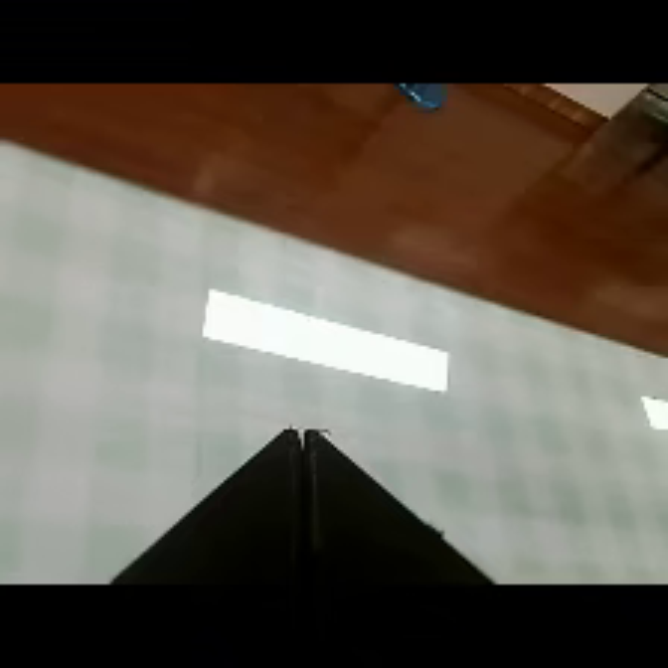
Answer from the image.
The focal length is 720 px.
**how much further is the point at (490, 150) than the point at (269, 296) from the cam**
Around 359 mm

**Can you tell how far the point at (183, 201) is from the camera?**
Around 662 mm

**please estimate depth for the point at (305, 350)**
Around 648 mm

**Camera distance of the point at (171, 162)?**
Around 677 mm

